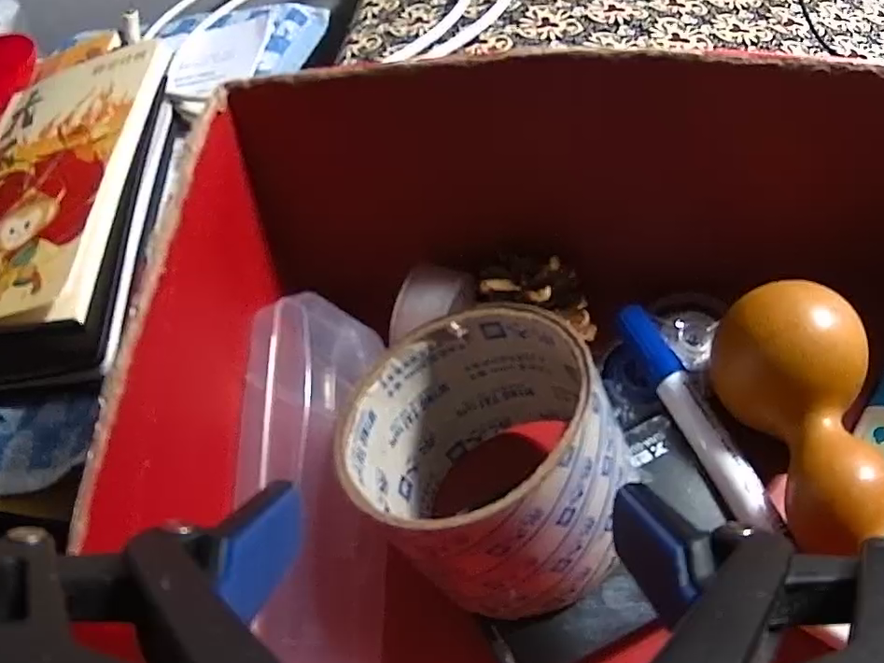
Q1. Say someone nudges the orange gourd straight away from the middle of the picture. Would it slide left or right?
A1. right

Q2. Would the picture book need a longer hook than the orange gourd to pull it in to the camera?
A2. yes

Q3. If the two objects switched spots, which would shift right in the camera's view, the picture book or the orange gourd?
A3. the picture book

